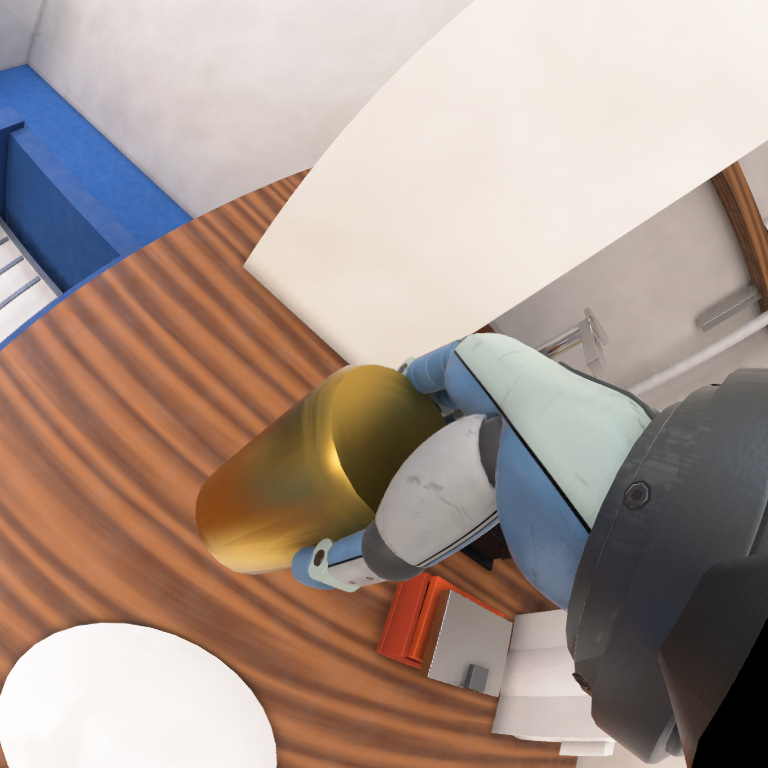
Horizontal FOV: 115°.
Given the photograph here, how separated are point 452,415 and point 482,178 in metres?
0.407

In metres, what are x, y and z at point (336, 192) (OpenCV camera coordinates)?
(-0.070, -0.282, 0.512)

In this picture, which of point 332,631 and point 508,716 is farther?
point 508,716

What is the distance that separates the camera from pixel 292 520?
118mm

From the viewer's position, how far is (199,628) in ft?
1.153

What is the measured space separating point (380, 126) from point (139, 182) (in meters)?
1.845

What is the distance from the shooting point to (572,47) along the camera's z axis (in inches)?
11.38

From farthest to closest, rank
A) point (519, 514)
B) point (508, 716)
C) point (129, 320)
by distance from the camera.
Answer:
point (508, 716)
point (129, 320)
point (519, 514)

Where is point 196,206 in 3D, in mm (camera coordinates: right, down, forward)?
(-958, -907, 1649)

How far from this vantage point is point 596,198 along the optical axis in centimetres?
40.5

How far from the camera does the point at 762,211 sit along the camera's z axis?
2.806ft

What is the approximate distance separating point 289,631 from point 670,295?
5.571 ft

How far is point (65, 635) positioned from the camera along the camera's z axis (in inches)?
9.34

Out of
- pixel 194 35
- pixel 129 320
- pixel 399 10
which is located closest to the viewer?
pixel 129 320

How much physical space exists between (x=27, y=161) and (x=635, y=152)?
154.9 centimetres

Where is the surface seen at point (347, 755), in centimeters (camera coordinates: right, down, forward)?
(-5.2, 52.9, 36.0)

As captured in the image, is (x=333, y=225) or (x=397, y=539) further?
(x=333, y=225)

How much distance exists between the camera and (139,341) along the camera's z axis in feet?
1.506

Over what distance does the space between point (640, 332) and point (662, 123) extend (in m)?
1.343

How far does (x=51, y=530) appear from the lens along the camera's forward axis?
287mm

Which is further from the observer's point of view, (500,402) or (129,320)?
(129,320)

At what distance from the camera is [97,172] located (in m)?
1.368

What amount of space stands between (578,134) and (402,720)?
87.1 cm
